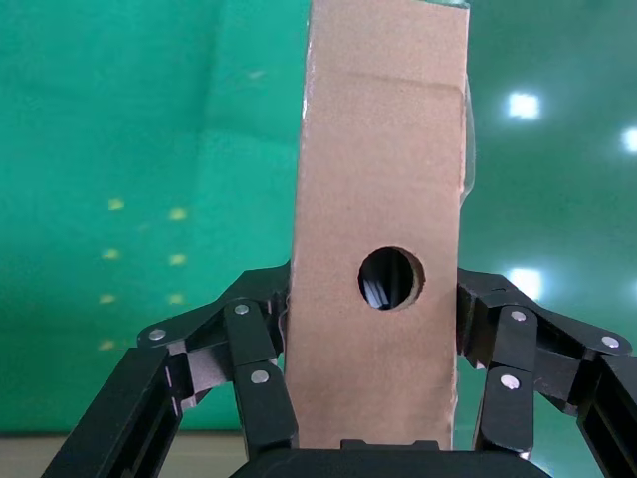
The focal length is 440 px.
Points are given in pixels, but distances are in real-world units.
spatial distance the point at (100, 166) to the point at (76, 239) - 9.1cm.
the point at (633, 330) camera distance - 69.3cm.
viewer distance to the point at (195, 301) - 52.8cm.
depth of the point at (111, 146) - 53.7cm.
